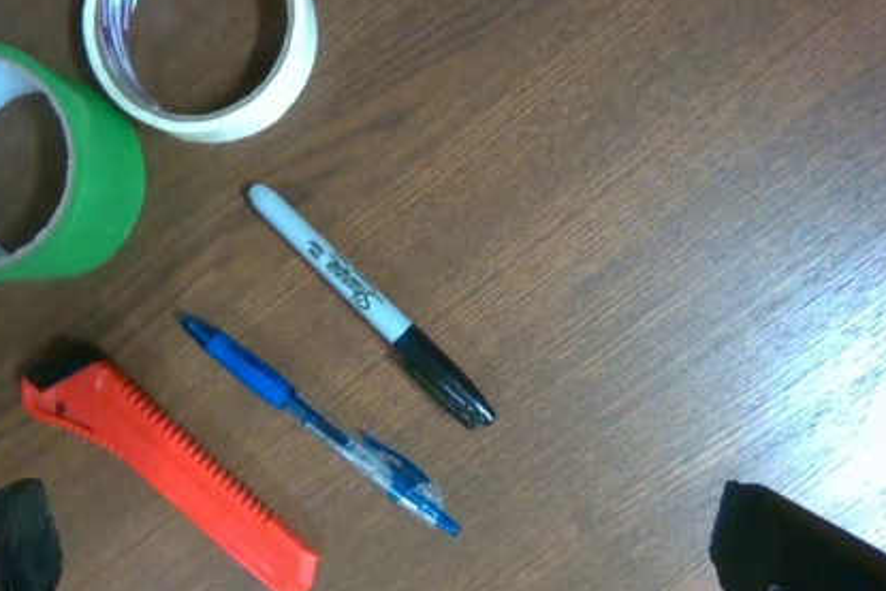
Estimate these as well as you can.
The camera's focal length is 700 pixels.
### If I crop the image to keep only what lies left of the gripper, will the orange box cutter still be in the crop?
yes

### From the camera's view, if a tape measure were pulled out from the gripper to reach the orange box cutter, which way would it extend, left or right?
left

